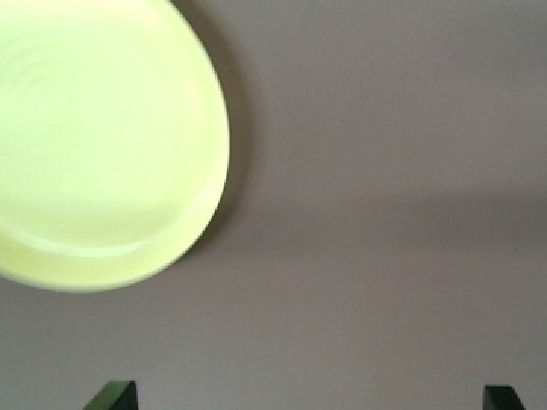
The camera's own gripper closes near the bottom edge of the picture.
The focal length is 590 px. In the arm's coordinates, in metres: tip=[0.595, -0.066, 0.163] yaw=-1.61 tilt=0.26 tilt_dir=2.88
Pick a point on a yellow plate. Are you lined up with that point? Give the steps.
Yellow plate: at (46, 112)
Going straight down, the gripper lands at: (349, 189)
Gap right in the image: about -0.157 m
Gap up in the image: about 0.043 m
Image right, in the arm's axes = (cos(yaw), sin(yaw)) = (cos(-1.61), sin(-1.61)) = (-0.039, -0.999)
Image up, in the arm's axes = (-sin(yaw), cos(yaw)) = (0.999, -0.039)
Move = gap right * image right + gap up * image up = -0.157 * (-0.039, -0.999) + 0.043 * (0.999, -0.039) = (0.049, 0.155) m
Target = tip + move = (0.595, -0.066) + (0.049, 0.155) = (0.644, 0.089) m
Distance to move = sqrt(0.049^2 + 0.155^2) = 0.163 m
Lined up (within 0.02 m)? 0.163 >= 0.02, so no
